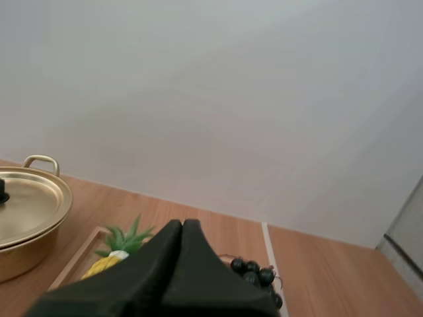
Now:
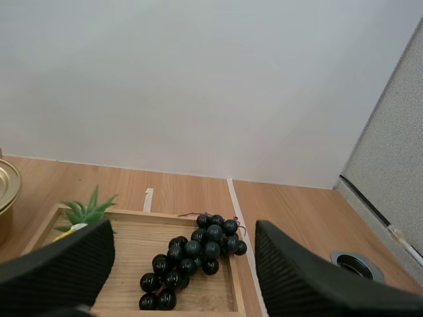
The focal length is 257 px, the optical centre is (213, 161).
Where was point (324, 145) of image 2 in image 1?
[368, 200]
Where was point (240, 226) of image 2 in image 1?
[276, 277]
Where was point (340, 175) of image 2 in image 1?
[384, 234]
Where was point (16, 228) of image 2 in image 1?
[58, 245]
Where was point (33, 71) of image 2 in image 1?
[98, 102]
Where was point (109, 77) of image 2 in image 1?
[163, 113]
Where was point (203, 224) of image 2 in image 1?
[238, 268]
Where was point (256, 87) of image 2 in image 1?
[302, 135]
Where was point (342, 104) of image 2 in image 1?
[391, 159]
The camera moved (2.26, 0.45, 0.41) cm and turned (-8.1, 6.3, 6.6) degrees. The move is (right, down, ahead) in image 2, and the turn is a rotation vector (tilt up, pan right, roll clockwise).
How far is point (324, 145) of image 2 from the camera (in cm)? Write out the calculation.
In image 1: (368, 200)
Lens distortion: small
Without the rotation = (368, 200) rotated by (8.1, -6.3, -6.6) degrees = (332, 147)
Disparity in x = 332 - 324 = 8 px, too small to triangulate
Depth by eye ~ 55.4 cm
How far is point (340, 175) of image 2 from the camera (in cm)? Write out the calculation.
In image 1: (384, 234)
Lens distortion: small
Without the rotation = (384, 234) rotated by (8.1, -6.3, -6.6) degrees = (347, 176)
Disparity in x = 347 - 340 = 7 px, too small to triangulate
Depth by eye ~ 60.5 cm
